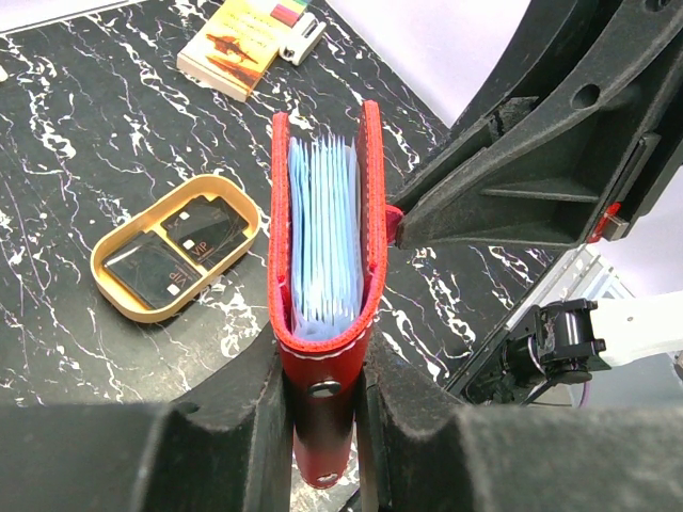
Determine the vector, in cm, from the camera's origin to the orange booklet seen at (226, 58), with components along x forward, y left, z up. (66.4, 15.4, 29.3)
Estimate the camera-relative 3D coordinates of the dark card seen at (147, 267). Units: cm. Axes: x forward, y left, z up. (49.6, 20.0, -0.7)
